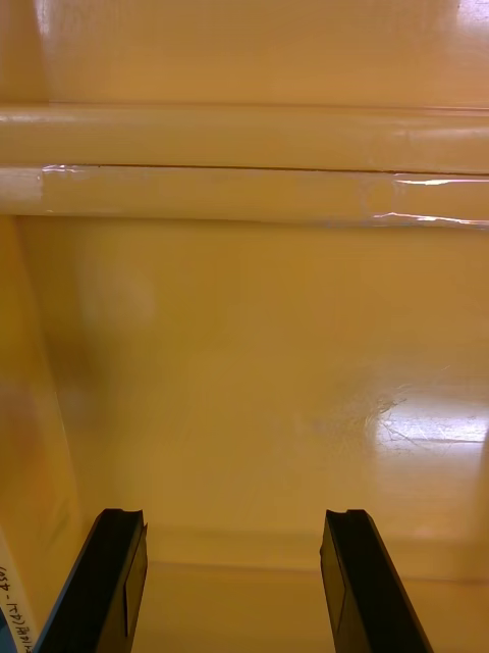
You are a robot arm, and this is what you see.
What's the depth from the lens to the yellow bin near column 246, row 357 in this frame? 220 mm
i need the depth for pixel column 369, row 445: 243 mm
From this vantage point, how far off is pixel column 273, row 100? 167 mm
